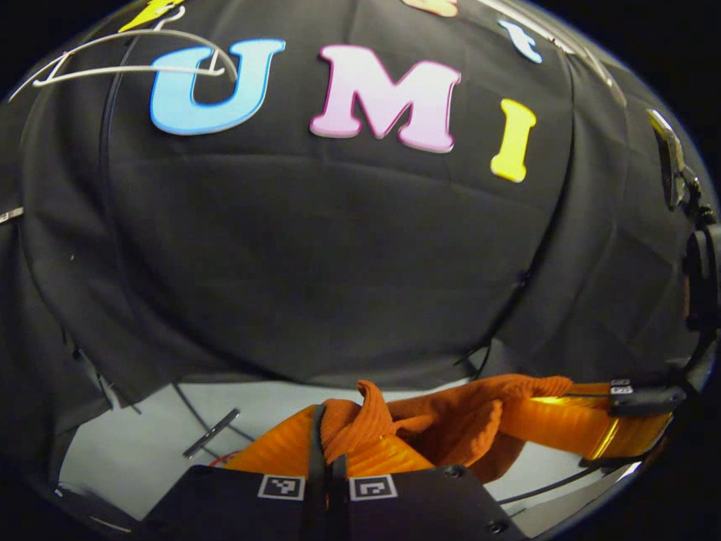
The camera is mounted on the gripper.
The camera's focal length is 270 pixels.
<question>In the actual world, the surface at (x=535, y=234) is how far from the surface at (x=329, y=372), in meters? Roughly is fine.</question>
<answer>roughly 0.95 m</answer>
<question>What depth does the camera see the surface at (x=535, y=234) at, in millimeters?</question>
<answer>Approximately 800 mm.</answer>
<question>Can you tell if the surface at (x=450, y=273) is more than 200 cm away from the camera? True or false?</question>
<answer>false</answer>
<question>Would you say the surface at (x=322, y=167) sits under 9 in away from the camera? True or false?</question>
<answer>false</answer>
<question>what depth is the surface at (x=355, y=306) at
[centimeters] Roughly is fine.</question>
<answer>Roughly 76 cm from the viewpoint.</answer>
